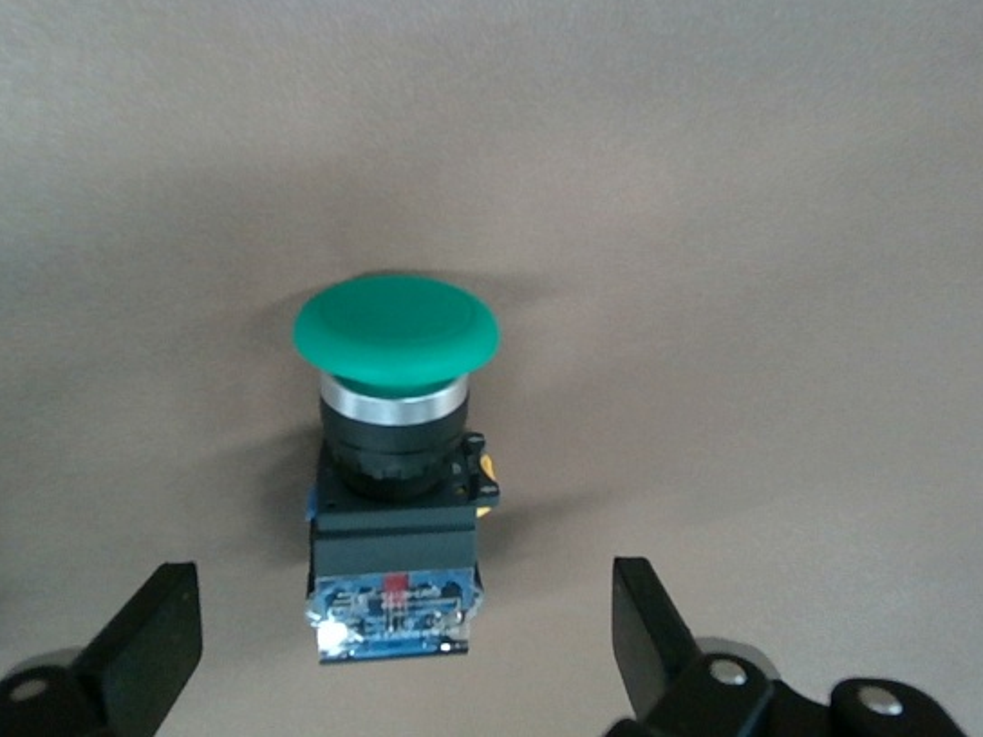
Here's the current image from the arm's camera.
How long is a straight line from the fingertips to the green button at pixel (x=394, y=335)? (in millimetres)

69 mm

